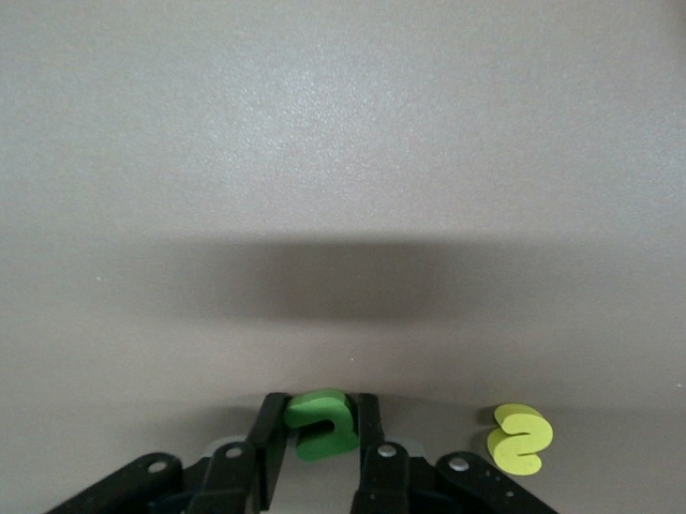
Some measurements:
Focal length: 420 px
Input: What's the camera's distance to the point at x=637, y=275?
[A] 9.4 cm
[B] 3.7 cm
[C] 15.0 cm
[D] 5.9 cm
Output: [C] 15.0 cm
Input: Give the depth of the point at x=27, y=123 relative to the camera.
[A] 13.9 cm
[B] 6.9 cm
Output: [A] 13.9 cm
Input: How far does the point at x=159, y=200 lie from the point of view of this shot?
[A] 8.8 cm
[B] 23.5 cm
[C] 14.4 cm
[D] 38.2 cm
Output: [C] 14.4 cm
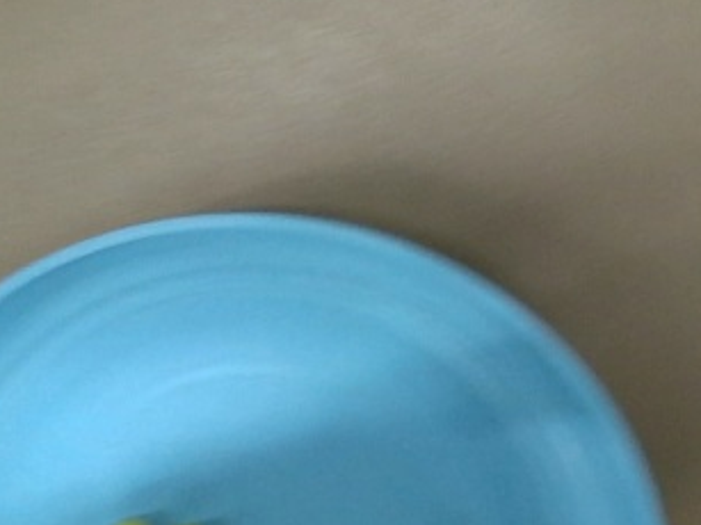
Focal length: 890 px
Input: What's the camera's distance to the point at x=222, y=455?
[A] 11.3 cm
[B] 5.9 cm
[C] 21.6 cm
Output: [C] 21.6 cm
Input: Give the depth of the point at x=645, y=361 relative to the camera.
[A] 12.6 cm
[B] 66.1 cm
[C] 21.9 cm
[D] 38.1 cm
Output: [C] 21.9 cm
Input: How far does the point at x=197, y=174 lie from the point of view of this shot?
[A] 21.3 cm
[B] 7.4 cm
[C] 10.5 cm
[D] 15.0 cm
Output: [A] 21.3 cm
